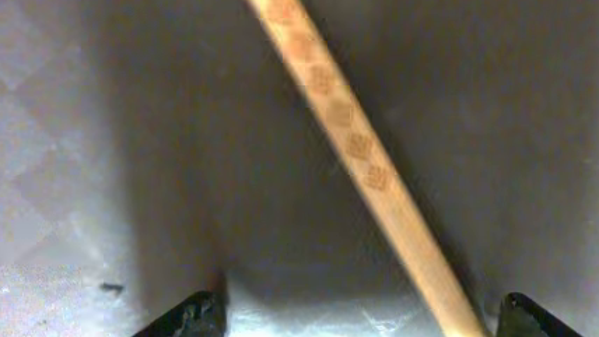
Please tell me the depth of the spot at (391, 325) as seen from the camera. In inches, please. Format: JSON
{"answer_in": 4.0}
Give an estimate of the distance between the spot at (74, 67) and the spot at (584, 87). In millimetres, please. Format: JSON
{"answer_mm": 103}
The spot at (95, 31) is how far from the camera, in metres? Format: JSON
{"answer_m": 0.091}
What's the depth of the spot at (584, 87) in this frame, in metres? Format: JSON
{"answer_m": 0.088}
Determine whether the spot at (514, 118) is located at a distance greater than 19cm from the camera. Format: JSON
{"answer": false}
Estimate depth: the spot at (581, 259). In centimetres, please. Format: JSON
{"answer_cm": 9.5}
